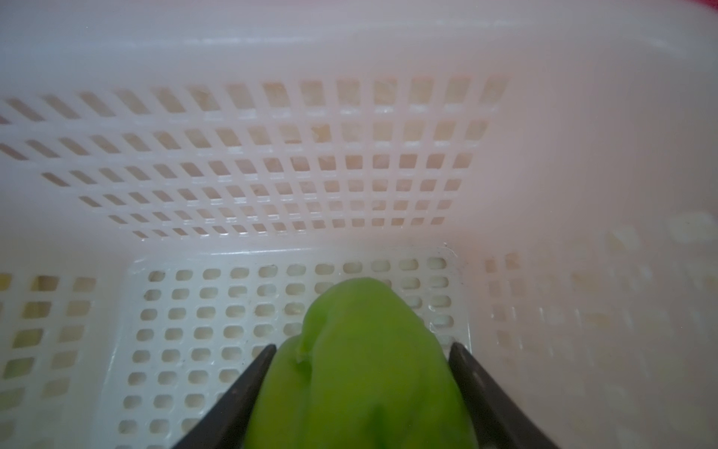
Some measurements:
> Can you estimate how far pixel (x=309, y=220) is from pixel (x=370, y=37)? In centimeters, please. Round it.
approx 8 cm
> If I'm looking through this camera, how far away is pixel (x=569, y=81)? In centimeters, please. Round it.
It's about 7 cm away.
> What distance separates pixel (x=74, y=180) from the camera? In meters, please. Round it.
Its depth is about 0.09 m.
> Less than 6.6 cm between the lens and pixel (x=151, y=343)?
no
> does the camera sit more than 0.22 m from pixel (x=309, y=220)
no
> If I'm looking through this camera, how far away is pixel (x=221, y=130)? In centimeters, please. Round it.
Somewhere near 8 cm.
